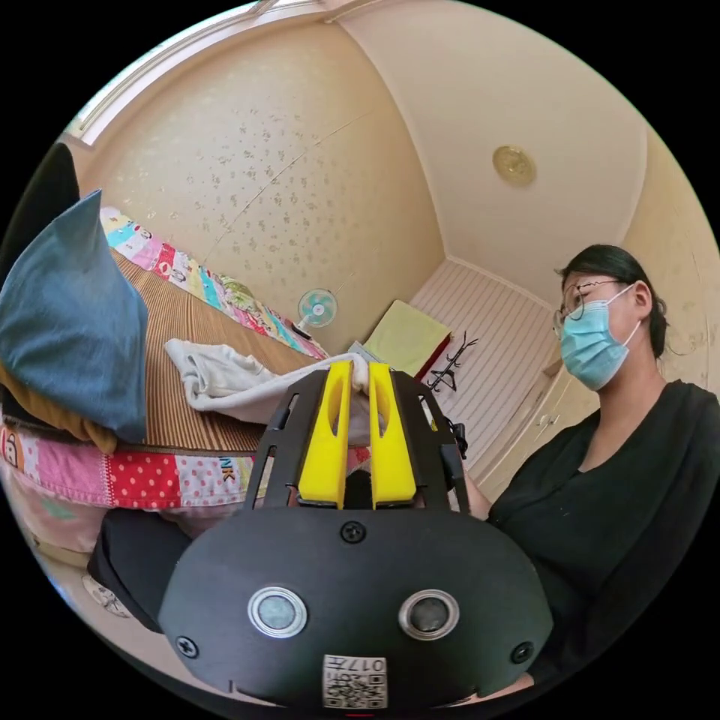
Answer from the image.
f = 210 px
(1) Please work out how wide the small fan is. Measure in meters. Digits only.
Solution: 0.39
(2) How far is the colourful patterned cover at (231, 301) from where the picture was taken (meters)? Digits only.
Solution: 1.29
